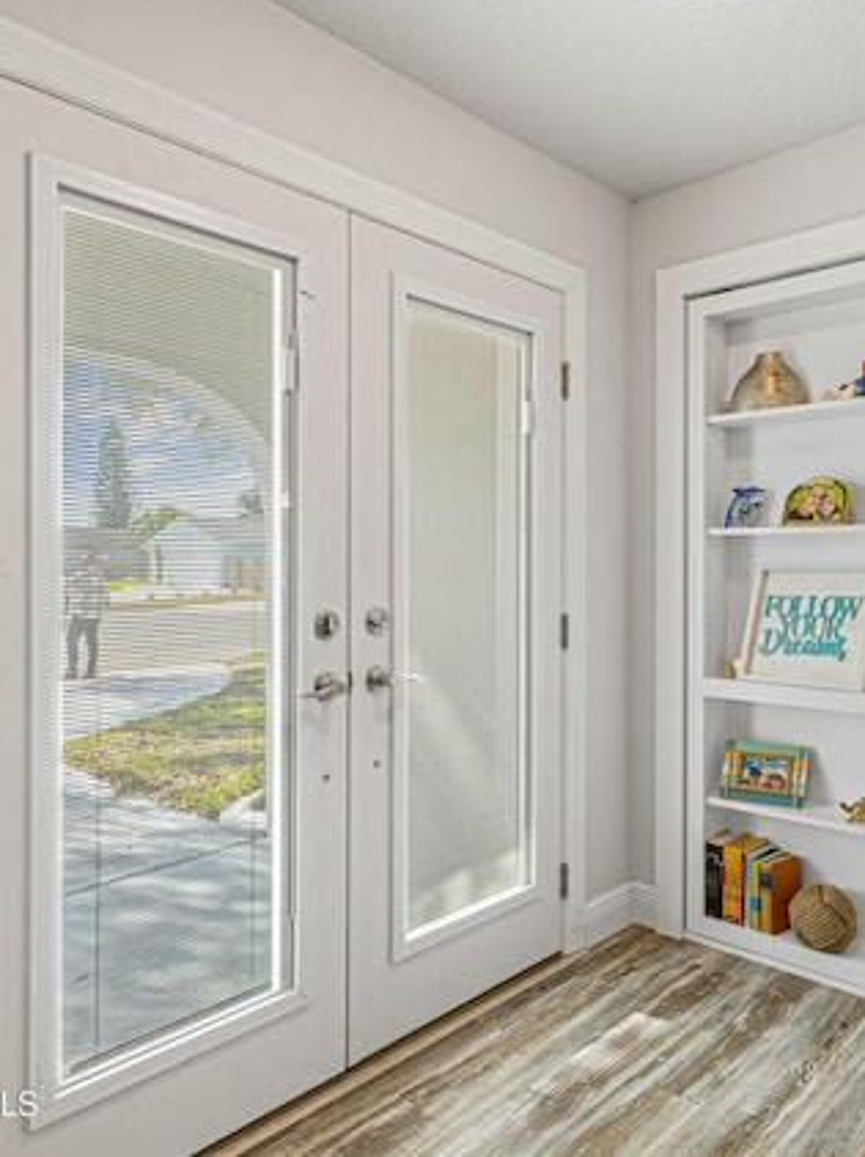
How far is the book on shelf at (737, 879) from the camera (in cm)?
279.3
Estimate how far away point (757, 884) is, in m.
2.748
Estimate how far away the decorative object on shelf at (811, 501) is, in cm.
270.3
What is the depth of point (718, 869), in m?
2.867
